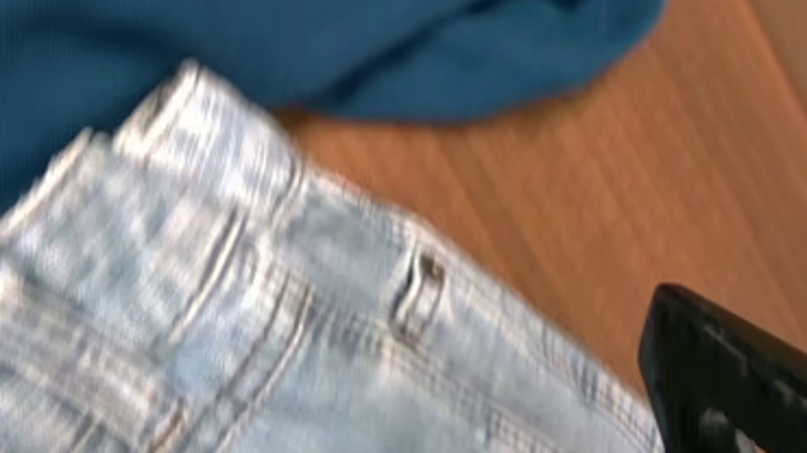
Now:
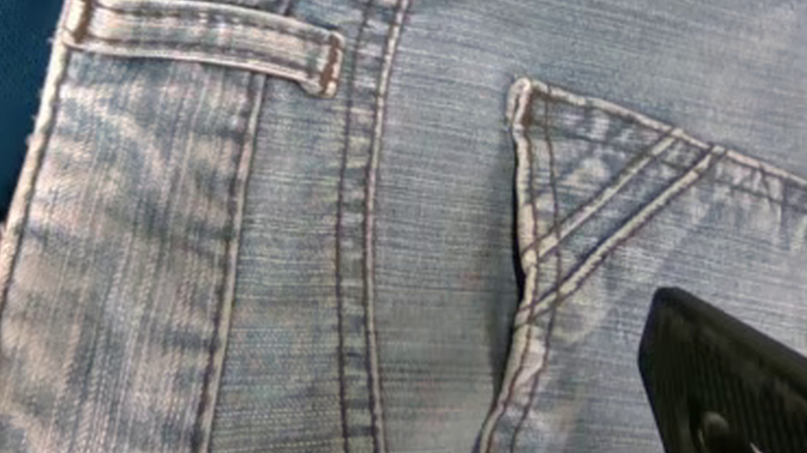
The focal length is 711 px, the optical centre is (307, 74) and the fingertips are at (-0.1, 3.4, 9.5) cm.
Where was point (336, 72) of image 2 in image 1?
[166, 447]
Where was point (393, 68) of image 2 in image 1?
out of view
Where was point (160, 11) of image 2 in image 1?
[38, 321]
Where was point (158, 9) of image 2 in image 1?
[36, 319]
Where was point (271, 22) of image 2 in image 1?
[131, 374]
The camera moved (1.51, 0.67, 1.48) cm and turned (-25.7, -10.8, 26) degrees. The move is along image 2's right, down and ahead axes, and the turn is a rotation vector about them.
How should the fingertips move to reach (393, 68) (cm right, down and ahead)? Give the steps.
Same point in image 1: out of view, so can't triangulate
Depth ≈ 17.8 cm
Right of the camera = (x − centre x) × depth / focal length = (393 − 307) × 17.8 / 711 = 2.2 cm
Down from the camera = (y − centre y) × depth / focal length = (68 − 74) × 17.8 / 711 = -0.2 cm
Offset = (right, down, depth) − fingertips = (2.2, -0.2, 17.8) − (-0.1, 3.4, 9.5) = (2.3, -3.6, 8.3) cm
If I closed now, would that point be between the fingertips? no
